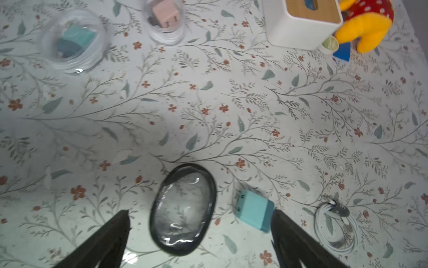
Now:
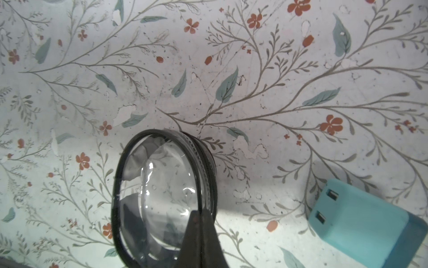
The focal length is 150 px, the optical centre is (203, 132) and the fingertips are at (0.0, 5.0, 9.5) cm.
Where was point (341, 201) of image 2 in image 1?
[245, 198]
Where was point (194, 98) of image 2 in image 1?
[173, 147]
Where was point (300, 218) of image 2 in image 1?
[231, 214]
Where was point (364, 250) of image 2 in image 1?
[255, 220]
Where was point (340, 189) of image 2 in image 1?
[245, 192]
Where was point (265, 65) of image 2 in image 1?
[210, 133]
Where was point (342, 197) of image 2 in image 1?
[245, 195]
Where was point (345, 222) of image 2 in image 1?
[247, 207]
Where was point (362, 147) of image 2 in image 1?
[253, 173]
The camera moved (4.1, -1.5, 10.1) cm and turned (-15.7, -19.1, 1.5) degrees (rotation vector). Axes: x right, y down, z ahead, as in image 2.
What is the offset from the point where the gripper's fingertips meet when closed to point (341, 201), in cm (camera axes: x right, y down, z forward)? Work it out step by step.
Match in image 1: (245, 198)
Lens distortion: small, but non-square pixels can throw off triangulation
Estimated depth ≈ 9.7 cm
Right of the camera ≈ 9.0 cm
Down from the camera ≈ 4.2 cm
From the fingertips = (right, down, depth) - fingertips = (9.0, 4.2, 9.7) - (0.0, 5.0, 9.5) = (9.0, -0.8, 0.2) cm
Would closing now pinch that exact spot? no
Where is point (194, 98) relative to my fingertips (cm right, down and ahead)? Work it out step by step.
Match in image 1: (173, 147)
Lens distortion: small
Corrected for the turn = (173, 147) rotated by (15.7, 19.1, -1.5) degrees = (224, 105)
Parallax in x = 224 - 194 = 30 px
Pixels from centre = 224 - 203 = 21 px
Depth = (focal length · move right - pixels from centre · move ahead) / parallax = (150 · 4.1 - 21 · 10.1) / 30 = (615 - 212.1) / 30 = 402.9 / 30 = 13.4 cm
Right of the camera = (x - centre x) · depth / focal length = (194 - 203) · 13.4 / 150 = -0.8 cm
Down from the camera = (y - centre y) · depth / focal length = (98 - 132) · 13.4 / 150 = -3.0 cm
From the fingertips = (right, down, depth) - fingertips = (-0.8, -3.0, 13.4) - (0.0, 5.0, 9.5) = (-0.8, -8.0, 3.9) cm
Would closing now pinch that exact spot? no
